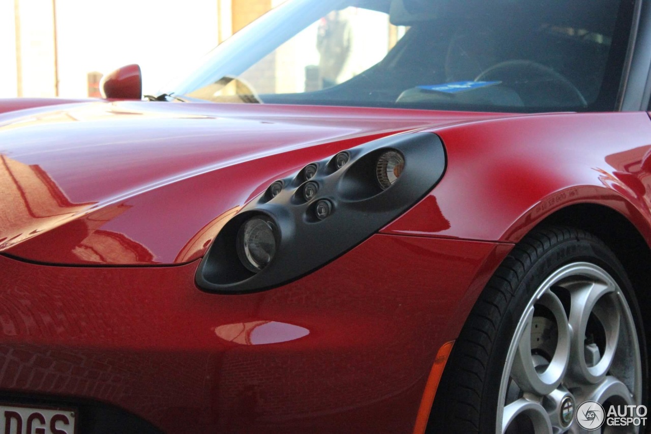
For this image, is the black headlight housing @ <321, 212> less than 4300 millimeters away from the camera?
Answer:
Yes
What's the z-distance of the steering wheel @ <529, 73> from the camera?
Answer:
119.4 inches
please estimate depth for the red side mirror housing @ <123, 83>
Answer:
138.7 inches
